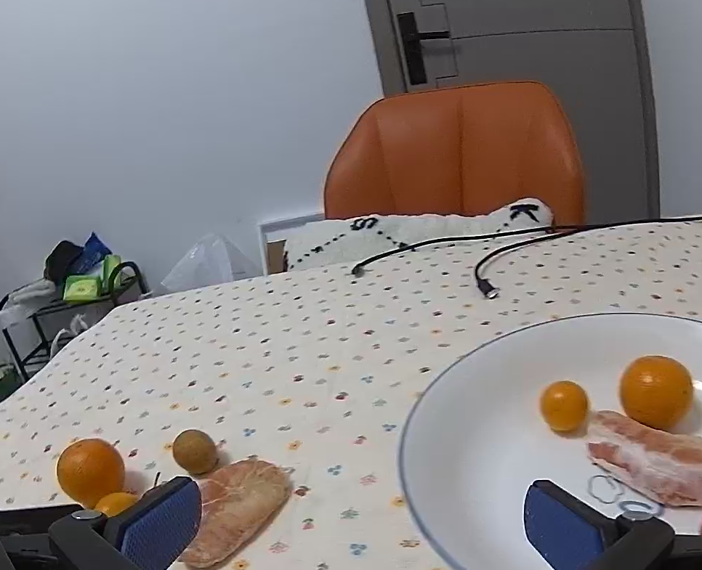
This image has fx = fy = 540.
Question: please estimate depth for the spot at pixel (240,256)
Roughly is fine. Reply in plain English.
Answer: As far as I can tell, the spot at pixel (240,256) is 178 centimeters from the camera.

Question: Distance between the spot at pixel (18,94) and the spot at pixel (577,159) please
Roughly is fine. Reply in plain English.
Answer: From the spot at pixel (18,94) to the spot at pixel (577,159) it is 200 centimeters.

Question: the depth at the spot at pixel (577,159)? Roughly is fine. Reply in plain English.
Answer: In camera coordinates, the spot at pixel (577,159) has a depth of 78 centimeters.

